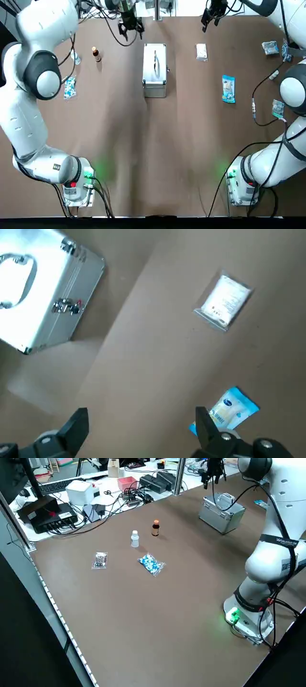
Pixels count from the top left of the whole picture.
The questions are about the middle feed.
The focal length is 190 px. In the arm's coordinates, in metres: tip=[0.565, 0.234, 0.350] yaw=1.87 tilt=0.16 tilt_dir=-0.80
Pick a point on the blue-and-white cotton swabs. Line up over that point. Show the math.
Blue-and-white cotton swabs: at (228, 411)
Going straight down, the gripper lands at: (169, 341)
Offset right in the picture ≈ 0.161 m
Offset up in the picture ≈ -0.189 m
Picture right, in the arm's axes = (cos(yaw), sin(yaw)) = (cos(1.87), sin(1.87)) = (-0.295, 0.956)
Picture up, in the arm's axes = (-sin(yaw), cos(yaw)) = (-0.956, -0.295)
Move = offset right × picture right + offset up × picture up = 0.161 × (-0.295, 0.956) + (-0.189) × (-0.956, -0.295) = (0.133, 0.210) m
Goal = tip + move = (0.565, 0.234) + (0.133, 0.210) = (0.698, 0.444) m
Distance to move = √(0.133² + 0.210²) = 0.249 m
Already lined up (within 0.02 m)? 0.249 ≥ 0.02, so no
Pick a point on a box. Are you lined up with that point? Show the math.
Box: at (43, 300)
Going straight down, the gripper lands at: (169, 341)
Offset right in the picture ≈ -0.230 m
Offset up in the picture ≈ 0.101 m
Picture right, in the arm's axes = (cos(yaw), sin(yaw)) = (cos(1.87), sin(1.87)) = (-0.295, 0.956)
Picture up, in the arm's axes = (-sin(yaw), cos(yaw)) = (-0.956, -0.295)
Move = offset right × picture right + offset up × picture up = -0.230 × (-0.295, 0.956) + 0.101 × (-0.956, -0.295) = (-0.029, -0.250) m
Goal = tip + move = (0.565, 0.234) + (-0.029, -0.250) = (0.536, -0.016) m
Distance to move = √((-0.029)² + (-0.250)²) = 0.252 m
Lined up (within 0.02 m)? 0.252 ≥ 0.02, so no
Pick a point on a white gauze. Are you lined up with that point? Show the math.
White gauze: at (224, 301)
Going straight down, the gripper lands at: (169, 341)
Offset right in the picture ≈ 0.128 m
Offset up in the picture ≈ 0.099 m
Picture right, in the arm's axes = (cos(yaw), sin(yaw)) = (cos(1.87), sin(1.87)) = (-0.295, 0.956)
Picture up, in the arm's axes = (-sin(yaw), cos(yaw)) = (-0.956, -0.295)
Move = offset right × picture right + offset up × picture up = 0.128 × (-0.295, 0.956) + 0.099 × (-0.956, -0.295) = (-0.132, 0.093) m
Goal = tip + move = (0.565, 0.234) + (-0.132, 0.093) = (0.433, 0.327) m
Distance to move = √((-0.132)² + 0.093²) = 0.161 m
Lined up (within 0.02 m)? 0.161 ≥ 0.02, so no
